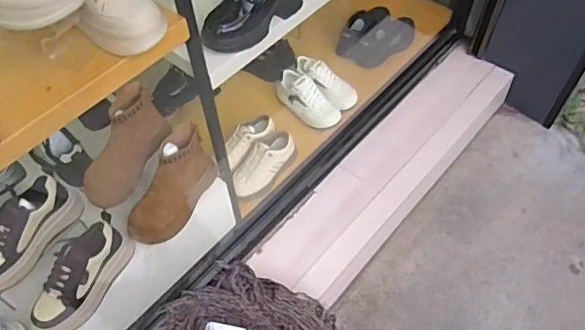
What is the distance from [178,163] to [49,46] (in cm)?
40.1

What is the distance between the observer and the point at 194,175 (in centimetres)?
107.8

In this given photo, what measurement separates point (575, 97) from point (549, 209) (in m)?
0.497

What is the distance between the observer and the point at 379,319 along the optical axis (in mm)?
1388

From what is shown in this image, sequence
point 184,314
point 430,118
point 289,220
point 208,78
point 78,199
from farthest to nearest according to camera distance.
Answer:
point 430,118
point 289,220
point 184,314
point 78,199
point 208,78

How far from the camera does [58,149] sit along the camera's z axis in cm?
110.3

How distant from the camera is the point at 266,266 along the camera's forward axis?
131.2cm

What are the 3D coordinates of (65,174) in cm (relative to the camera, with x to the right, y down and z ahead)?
(-51.5, 2.1, 110.1)

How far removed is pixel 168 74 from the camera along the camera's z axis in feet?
4.338

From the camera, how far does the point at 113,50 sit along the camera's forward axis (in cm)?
72.0

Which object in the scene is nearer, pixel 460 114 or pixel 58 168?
pixel 58 168

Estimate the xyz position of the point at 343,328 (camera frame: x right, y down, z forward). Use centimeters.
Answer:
(13.7, 44.4, 136.9)

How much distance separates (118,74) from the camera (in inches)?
28.98

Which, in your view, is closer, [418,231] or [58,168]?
[58,168]

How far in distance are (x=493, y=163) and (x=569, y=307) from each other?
1.590ft

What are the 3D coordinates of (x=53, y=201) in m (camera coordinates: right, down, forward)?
(-0.463, 0.071, 0.941)

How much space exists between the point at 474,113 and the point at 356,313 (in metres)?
0.745

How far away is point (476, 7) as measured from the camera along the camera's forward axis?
5.557 feet

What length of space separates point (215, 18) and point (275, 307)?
68.3 centimetres

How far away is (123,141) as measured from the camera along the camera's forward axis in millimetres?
1052

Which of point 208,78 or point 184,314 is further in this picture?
point 184,314

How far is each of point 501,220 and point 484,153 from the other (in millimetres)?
242

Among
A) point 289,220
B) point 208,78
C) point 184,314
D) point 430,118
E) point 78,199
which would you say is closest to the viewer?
point 208,78
